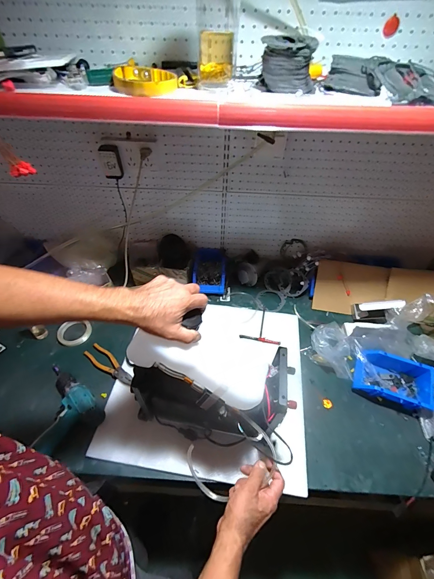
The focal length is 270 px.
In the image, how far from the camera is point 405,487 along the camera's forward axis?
0.63 meters

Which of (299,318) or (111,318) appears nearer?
(111,318)

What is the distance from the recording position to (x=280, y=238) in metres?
1.02

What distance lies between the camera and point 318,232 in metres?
0.99

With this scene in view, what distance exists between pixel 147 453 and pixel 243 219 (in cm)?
76.8

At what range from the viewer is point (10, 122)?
0.71 metres

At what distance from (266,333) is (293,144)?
1.867 feet

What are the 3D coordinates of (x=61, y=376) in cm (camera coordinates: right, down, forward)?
(-43.5, 24.4, 76.0)

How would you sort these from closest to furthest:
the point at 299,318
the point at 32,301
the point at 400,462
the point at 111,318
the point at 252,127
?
the point at 32,301, the point at 111,318, the point at 252,127, the point at 400,462, the point at 299,318

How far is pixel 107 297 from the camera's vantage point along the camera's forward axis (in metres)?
0.40

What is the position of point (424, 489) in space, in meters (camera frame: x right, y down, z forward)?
(0.478, 0.459, 0.629)

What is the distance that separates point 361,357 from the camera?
2.548ft

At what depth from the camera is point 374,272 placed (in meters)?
0.94

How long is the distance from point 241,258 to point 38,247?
0.80 metres

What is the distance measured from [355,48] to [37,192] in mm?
979

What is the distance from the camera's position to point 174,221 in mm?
981

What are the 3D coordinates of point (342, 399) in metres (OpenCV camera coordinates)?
(0.355, 0.310, 0.773)

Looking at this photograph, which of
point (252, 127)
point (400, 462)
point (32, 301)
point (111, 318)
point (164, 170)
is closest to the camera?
point (32, 301)

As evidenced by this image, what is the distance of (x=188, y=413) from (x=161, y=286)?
35.4cm

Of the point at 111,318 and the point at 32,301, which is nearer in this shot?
the point at 32,301

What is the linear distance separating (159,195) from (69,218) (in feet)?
1.17

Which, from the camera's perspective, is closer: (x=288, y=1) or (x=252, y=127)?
(x=252, y=127)

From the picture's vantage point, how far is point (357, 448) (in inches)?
27.26
